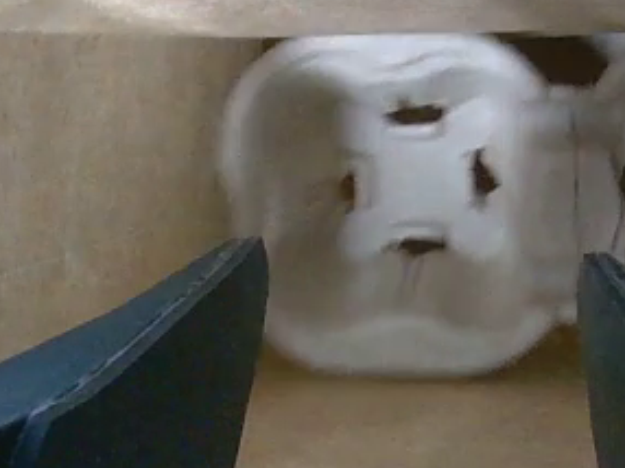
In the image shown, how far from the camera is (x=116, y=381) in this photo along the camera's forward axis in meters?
0.09

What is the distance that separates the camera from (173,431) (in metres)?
0.11

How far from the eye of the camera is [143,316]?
114mm

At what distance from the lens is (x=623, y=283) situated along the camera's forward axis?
12.0 centimetres

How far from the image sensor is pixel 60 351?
103 mm

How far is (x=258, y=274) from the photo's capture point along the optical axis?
0.15m
